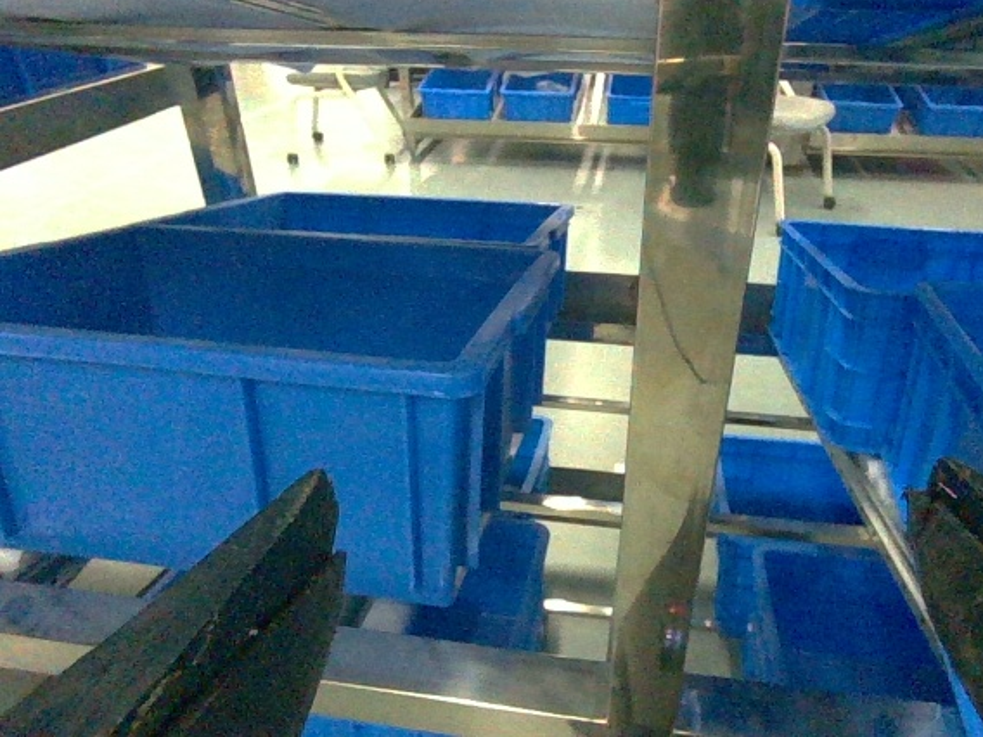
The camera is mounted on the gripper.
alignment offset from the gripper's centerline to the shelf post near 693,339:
3.9 cm right, then 6.4 cm down
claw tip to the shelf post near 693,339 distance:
16.7 cm
